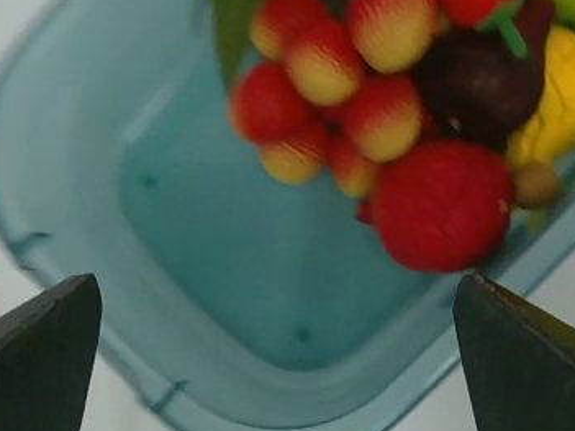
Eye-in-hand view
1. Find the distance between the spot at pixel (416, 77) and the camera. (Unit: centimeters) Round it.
About 31 centimeters.
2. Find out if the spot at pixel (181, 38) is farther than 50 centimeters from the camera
Nope.
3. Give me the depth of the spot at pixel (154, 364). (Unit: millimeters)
About 286 millimeters.
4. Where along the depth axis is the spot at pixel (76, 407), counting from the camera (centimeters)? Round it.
About 13 centimeters.
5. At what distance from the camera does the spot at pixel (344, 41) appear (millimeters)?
About 309 millimeters.
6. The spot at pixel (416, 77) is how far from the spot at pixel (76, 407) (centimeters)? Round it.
About 23 centimeters.
